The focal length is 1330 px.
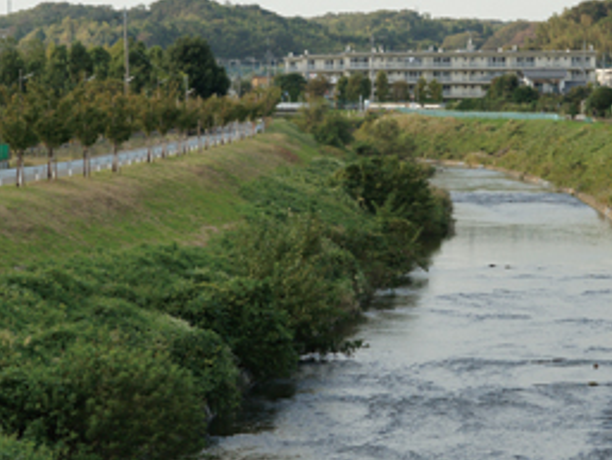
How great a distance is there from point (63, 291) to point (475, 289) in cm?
2342

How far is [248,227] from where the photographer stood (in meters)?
57.5

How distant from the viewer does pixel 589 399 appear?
36629mm

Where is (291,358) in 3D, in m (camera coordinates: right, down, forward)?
(-0.39, 3.74, 39.18)

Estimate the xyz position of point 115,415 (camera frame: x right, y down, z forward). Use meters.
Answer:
(-3.77, 3.70, 27.32)

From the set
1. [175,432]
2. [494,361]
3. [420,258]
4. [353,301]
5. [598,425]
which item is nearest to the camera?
[175,432]

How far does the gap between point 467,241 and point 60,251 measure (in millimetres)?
33173

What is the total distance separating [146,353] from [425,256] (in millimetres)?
38367

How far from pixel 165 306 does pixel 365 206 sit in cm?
3710

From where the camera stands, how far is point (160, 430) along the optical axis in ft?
90.1

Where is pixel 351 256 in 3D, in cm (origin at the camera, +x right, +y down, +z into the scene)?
(187, 108, 5495)

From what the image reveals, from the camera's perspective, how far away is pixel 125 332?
115 ft

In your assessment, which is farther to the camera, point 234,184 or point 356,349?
point 234,184

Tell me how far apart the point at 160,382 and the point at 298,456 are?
5.31m

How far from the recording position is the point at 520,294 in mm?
55045

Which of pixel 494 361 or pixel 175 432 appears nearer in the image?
pixel 175 432

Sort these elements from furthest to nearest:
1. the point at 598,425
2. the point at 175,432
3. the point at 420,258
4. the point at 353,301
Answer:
the point at 420,258 → the point at 353,301 → the point at 598,425 → the point at 175,432

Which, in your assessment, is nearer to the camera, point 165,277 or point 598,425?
point 598,425

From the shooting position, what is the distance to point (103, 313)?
3703 cm

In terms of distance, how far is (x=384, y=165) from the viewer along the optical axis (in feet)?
255

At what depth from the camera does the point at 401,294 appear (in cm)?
5701

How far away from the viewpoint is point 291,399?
37.9m

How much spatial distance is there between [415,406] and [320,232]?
57.0 ft
